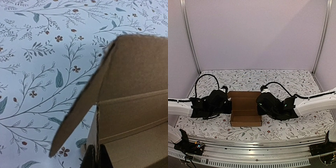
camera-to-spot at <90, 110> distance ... 21.7cm
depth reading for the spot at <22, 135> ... 18.5cm
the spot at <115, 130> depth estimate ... 14.8cm
